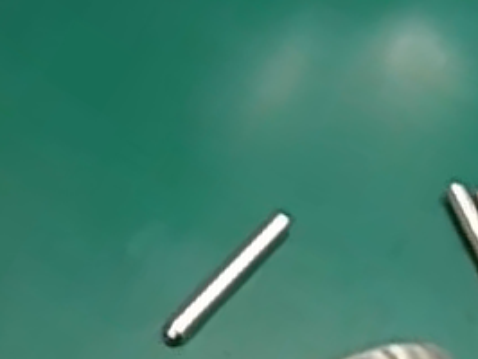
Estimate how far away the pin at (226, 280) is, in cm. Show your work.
Endpoints: (289, 216), (165, 344)
Physical span ~ 5.9 cm
Apparent span = sqrt((289 - 165)**2 + (344 - 216)**2) = 178 px
Focal length ~ 1300 px
Depth = focal length * physical span / apparent span = 1300 * 5.9 / 178 = 43.1 cm
